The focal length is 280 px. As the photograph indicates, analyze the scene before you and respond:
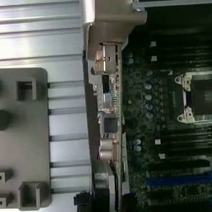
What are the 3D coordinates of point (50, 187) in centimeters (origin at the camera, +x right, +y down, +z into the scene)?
(-8.3, 12.3, 41.7)

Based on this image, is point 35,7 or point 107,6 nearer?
point 107,6

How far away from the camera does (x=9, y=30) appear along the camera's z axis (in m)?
0.42

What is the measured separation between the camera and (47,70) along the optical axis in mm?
422

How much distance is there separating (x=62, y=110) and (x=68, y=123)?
0.071 feet

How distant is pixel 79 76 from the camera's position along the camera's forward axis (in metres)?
0.42

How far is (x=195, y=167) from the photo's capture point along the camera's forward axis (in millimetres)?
412

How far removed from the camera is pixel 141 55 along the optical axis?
41.0cm

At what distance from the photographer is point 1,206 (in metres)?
0.39

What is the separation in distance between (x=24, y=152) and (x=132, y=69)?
0.20 meters

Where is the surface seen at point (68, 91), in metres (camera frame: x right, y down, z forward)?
(-0.056, -0.021, 0.423)

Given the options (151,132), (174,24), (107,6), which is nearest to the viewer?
(107,6)

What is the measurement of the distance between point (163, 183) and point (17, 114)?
23.5 cm

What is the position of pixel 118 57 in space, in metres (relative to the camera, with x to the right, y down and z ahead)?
(0.007, -0.026, 0.152)

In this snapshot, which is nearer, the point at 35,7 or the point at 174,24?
the point at 174,24

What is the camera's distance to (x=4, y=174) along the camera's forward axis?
1.259ft

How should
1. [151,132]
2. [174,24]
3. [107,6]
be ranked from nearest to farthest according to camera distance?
[107,6] < [174,24] < [151,132]

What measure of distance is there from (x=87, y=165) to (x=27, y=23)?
0.755 ft

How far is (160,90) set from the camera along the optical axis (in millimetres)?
411

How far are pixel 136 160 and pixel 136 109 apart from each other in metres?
0.07

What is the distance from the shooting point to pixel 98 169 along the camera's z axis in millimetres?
149

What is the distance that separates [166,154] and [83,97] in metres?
0.14

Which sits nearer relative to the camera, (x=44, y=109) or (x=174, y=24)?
(x=174, y=24)
